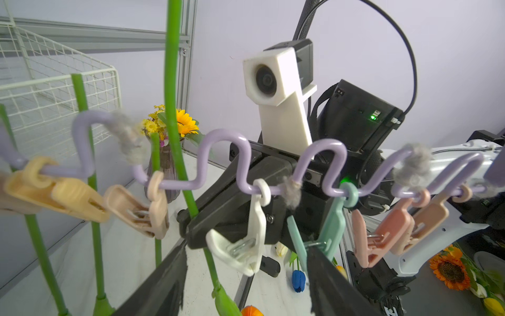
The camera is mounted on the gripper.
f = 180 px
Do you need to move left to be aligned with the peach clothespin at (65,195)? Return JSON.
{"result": true}
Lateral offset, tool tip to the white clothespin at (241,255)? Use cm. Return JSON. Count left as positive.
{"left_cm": 0.4}
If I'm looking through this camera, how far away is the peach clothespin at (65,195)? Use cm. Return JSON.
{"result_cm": 8.4}
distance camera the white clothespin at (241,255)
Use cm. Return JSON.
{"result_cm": 10.2}
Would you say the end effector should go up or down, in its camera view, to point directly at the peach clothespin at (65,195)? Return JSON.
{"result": "up"}
